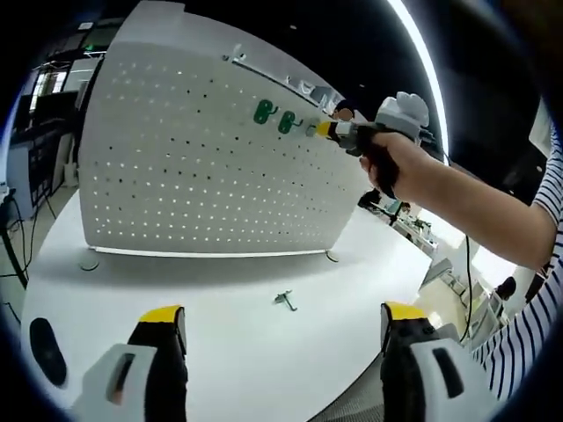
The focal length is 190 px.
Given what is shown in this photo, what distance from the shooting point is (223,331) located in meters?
0.245

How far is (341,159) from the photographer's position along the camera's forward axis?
435 mm

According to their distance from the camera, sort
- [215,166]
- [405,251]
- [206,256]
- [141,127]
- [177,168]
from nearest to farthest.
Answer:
[141,127]
[177,168]
[215,166]
[206,256]
[405,251]

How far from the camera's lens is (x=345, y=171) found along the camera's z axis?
0.466m

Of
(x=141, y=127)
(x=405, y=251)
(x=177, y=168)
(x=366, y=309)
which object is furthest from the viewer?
(x=405, y=251)

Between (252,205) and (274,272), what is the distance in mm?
173

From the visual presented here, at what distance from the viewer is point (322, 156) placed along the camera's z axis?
1.305 ft

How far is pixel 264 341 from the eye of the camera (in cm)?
25.9

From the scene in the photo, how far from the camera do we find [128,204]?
0.234 m

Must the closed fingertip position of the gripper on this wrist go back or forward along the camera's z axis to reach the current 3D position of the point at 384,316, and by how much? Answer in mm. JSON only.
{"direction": "back", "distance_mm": 38}

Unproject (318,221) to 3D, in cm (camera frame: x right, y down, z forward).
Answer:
(10.1, 0.4, 51.7)

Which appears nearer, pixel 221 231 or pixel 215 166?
pixel 215 166

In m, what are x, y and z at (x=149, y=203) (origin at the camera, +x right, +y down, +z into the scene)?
(-0.226, -0.027, 0.256)

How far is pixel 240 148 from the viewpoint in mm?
295

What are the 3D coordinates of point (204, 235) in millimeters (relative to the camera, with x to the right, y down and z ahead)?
(-156, 31, 351)

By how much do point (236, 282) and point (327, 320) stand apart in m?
0.212

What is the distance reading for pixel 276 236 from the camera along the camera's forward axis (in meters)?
0.465

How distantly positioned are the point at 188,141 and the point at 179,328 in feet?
0.853

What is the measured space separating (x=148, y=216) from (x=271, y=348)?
12.08 inches

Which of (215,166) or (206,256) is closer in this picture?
(215,166)

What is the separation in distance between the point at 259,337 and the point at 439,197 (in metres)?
0.324

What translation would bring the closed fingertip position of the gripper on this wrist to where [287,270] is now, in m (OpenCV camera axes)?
(0.016, 0.079, 0.340)

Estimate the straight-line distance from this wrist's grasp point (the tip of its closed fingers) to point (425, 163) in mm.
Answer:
202

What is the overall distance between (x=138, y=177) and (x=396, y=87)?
11.987 feet

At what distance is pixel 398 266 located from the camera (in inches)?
31.94

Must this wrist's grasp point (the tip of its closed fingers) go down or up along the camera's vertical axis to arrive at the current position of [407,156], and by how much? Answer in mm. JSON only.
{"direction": "up", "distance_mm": 126}

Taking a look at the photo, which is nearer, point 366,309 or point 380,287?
point 366,309
